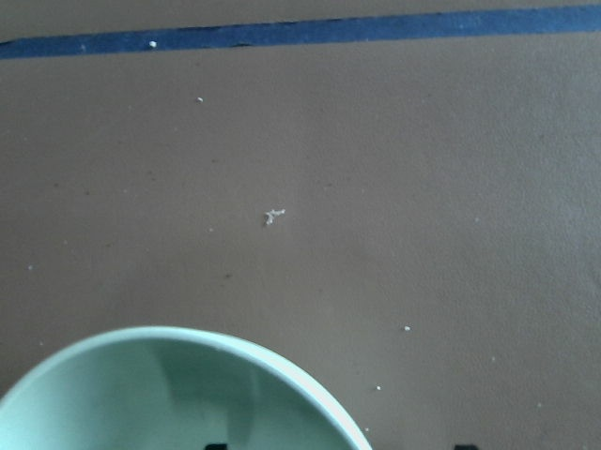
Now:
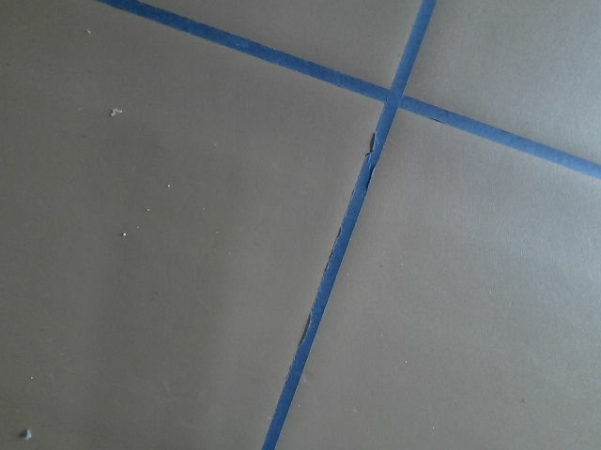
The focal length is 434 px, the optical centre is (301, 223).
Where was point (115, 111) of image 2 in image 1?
[273, 214]
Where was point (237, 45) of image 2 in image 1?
[461, 28]
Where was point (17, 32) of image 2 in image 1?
[93, 139]
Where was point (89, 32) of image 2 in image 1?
[201, 99]
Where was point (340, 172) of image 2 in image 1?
out of view
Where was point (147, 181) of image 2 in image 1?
[362, 329]
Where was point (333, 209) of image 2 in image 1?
out of view
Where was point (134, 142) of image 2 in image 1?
[319, 261]
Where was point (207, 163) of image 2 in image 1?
[470, 262]
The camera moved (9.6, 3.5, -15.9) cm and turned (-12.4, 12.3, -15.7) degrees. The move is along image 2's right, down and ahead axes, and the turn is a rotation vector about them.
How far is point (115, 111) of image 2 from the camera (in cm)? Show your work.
In image 1: (273, 214)
Lens distortion: small
With the camera's turn undone = (273, 214) rotated by (12.4, -12.3, 15.7) degrees = (192, 96)
Disparity in x = 192 − 115 = 77 px
Pixels from centre = 192 − 301 = -109 px
Depth = (focal length × move right − pixels from centre × move ahead) / disparity = (434 × 9.6 − (-109) × (-15.9)) / 77 = (4166.4 − 1733.1) / 77 = 2433.3 / 77 = 31.6 cm
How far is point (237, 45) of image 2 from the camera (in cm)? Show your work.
In image 1: (461, 28)
Lens distortion: small
With the camera's turn undone = (461, 28) rotated by (12.4, -12.3, 15.7) degrees = (435, -35)
Disparity in x = 435 − 237 = 198 px
Pixels from centre = 435 − 301 = 134 px
Depth = (focal length × move right − pixels from centre × move ahead) / disparity = (434 × 9.6 − 134 × (-15.9)) / 198 = (4166.4 − (-2130.6)) / 198 = 6297 / 198 = 31.8 cm
